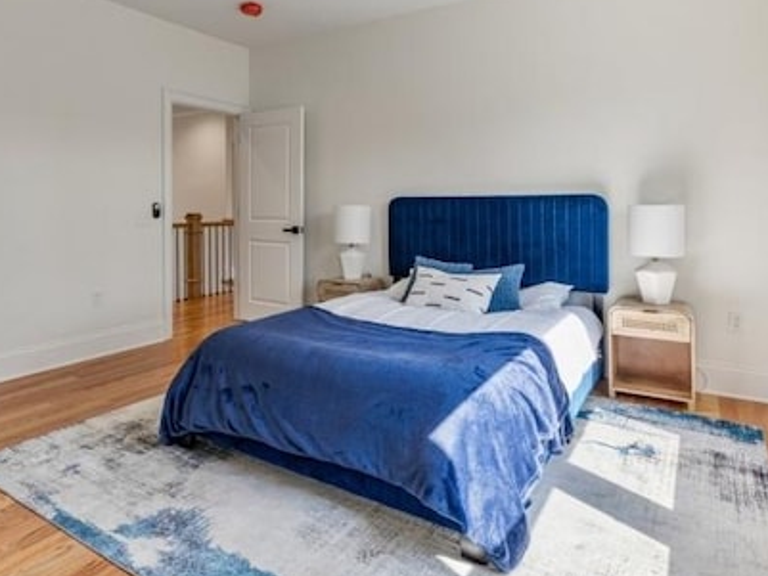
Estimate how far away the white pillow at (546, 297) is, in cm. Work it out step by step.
Opposite edges: (519, 292), (571, 291)
Actual size ≈ 33.0 cm
Size in the image = √((571 − 519)² + (292 − 291)²) = 52 px
Focal length ≈ 540 px
Depth = focal length × actual size ÷ size in the image = 540 × 33.0 ÷ 52 = 342.7 cm
